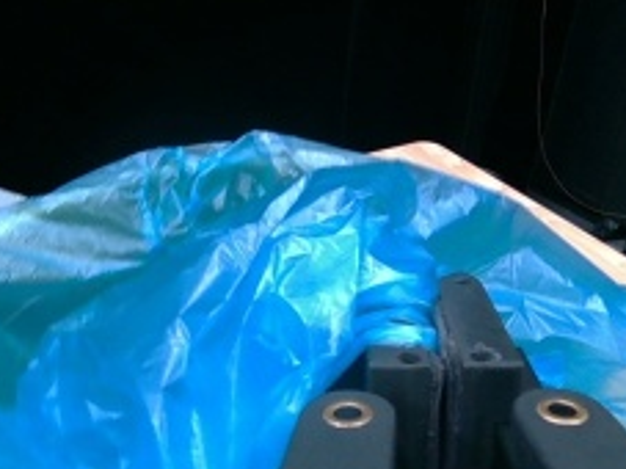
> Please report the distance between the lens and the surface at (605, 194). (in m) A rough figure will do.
Approx. 1.7 m
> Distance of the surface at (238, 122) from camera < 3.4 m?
Yes
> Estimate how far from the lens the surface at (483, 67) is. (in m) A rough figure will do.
Approx. 1.6 m
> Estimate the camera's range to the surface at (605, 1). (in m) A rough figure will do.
Approx. 1.4 m
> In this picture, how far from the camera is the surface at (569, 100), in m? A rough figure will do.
Approx. 1.6 m
